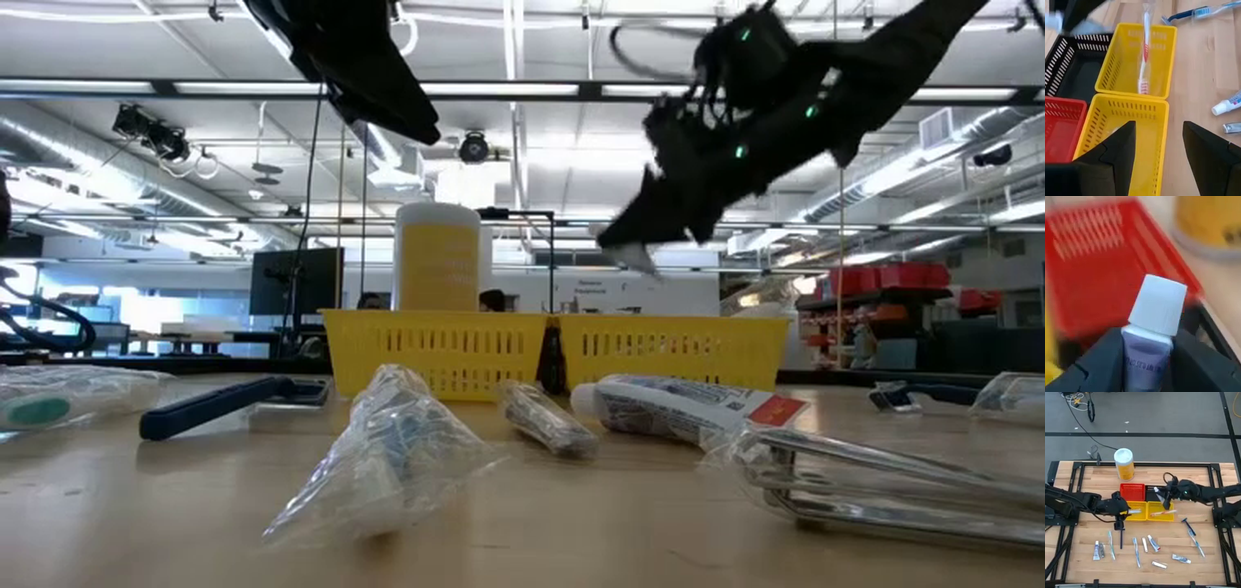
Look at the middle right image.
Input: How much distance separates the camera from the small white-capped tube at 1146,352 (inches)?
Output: 3.6 in, roughly.
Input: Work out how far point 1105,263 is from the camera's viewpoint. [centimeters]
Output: The camera is 32.3 cm from point 1105,263.
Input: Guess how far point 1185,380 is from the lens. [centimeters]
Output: It's roughly 8.8 cm from the lens.
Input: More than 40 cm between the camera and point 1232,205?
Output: no
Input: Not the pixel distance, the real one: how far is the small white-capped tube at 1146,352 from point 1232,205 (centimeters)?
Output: About 23.4 cm.
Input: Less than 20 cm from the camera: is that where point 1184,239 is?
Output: no
